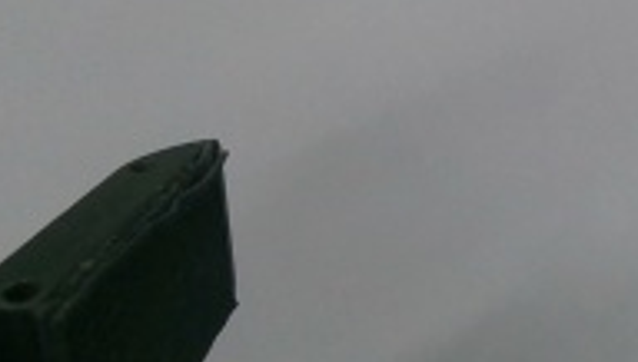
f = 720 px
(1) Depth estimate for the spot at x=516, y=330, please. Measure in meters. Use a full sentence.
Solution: The range from the camera to the spot at x=516, y=330 is 0.135 m.
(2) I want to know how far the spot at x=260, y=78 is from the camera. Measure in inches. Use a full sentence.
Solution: From the lens, the spot at x=260, y=78 is about 7.5 in away.
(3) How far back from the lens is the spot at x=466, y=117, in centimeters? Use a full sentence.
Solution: The estimated depth of the spot at x=466, y=117 from the camera is 16.5 cm.
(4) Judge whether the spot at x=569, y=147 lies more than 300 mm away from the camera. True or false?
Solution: False.
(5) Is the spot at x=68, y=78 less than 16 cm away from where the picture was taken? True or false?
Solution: False.
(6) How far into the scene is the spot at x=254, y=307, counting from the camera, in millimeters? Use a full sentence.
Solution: The estimated depth of the spot at x=254, y=307 from the camera is 153 mm.
